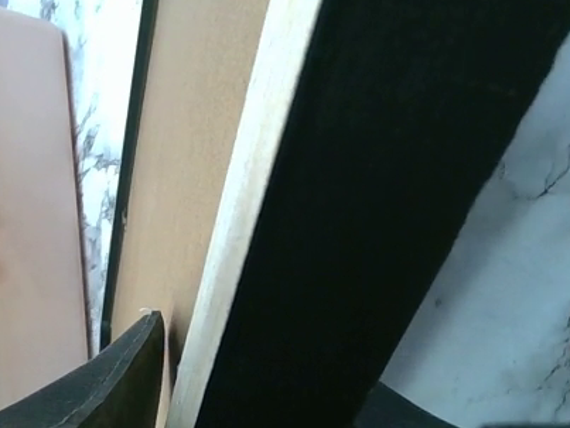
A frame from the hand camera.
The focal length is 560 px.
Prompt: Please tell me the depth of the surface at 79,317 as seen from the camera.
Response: 517 mm

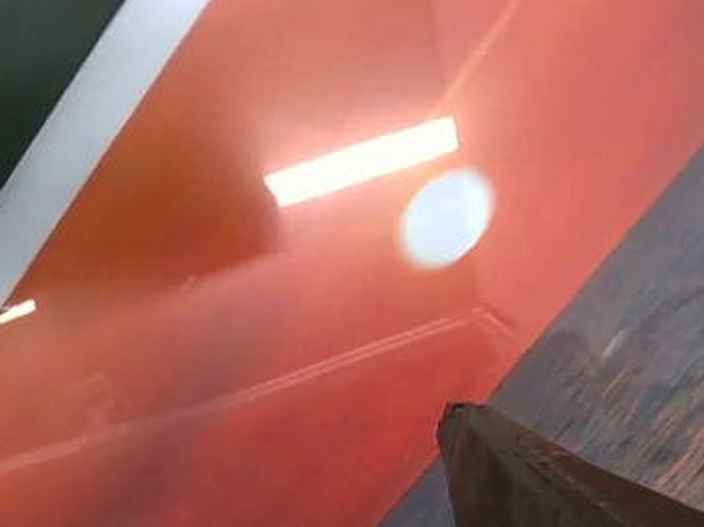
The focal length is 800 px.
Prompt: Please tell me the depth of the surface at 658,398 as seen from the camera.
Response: 268 mm

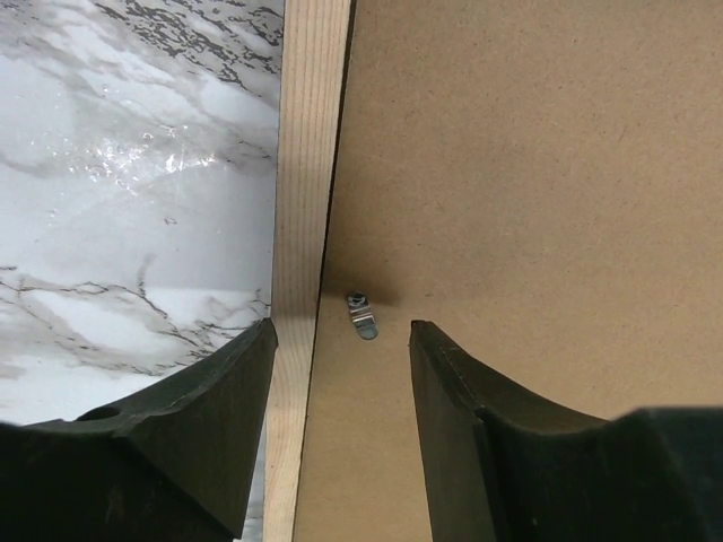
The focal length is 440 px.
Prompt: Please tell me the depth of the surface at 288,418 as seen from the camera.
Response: 180 mm

